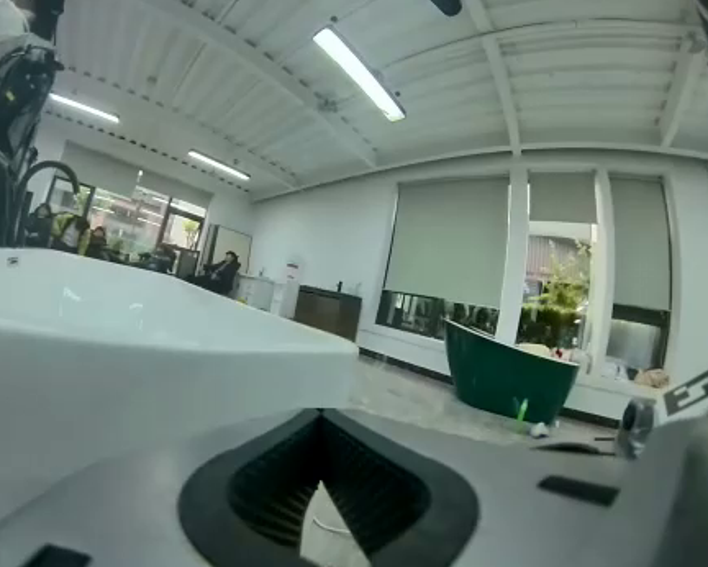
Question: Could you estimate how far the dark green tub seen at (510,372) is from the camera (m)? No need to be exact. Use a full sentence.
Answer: Relative to the camera, the dark green tub seen at (510,372) sits at a depth of 1.7 meters.

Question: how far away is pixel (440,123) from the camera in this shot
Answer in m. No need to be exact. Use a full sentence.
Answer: The range from the camera to pixel (440,123) is 2.6 meters.

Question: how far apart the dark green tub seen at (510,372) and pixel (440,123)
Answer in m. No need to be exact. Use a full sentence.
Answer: Taking depth into account, the dark green tub seen at (510,372) and pixel (440,123) are 2.6 meters apart.

